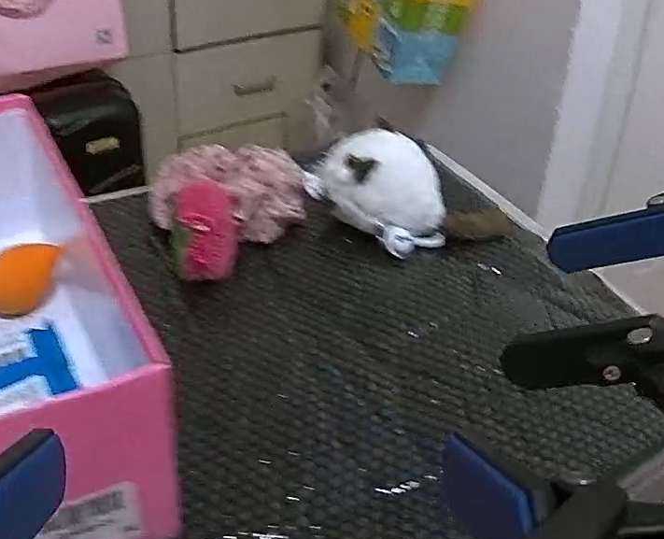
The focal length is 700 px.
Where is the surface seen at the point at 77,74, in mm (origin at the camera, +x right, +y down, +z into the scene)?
(-410, -322, 1053)

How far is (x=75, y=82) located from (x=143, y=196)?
0.625 meters

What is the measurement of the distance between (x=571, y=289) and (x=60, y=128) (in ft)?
2.585

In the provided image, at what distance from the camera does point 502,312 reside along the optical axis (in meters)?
0.448

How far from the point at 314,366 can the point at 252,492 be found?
95 mm

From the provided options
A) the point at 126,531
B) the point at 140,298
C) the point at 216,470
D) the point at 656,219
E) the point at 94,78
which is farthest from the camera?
the point at 94,78

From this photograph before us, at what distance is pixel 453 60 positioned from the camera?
3.671 feet

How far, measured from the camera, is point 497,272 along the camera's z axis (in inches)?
18.99

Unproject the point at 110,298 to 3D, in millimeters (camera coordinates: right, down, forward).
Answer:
(-91, 12, 277)

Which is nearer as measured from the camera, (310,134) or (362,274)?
(362,274)

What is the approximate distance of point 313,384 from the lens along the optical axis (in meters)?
0.383

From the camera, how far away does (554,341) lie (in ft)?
0.634

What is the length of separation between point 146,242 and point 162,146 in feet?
3.036

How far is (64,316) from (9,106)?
0.147 metres

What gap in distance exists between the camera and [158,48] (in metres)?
1.234

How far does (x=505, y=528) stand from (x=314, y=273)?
36.6 cm

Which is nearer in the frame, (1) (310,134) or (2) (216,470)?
(2) (216,470)

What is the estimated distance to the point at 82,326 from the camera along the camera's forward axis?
1.227 feet

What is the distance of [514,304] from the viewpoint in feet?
1.489

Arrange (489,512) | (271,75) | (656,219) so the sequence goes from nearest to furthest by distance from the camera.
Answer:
(489,512) < (656,219) < (271,75)

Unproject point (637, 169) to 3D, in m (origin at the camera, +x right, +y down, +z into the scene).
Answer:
(0.518, -0.166, 1.089)

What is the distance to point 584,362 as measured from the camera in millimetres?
188
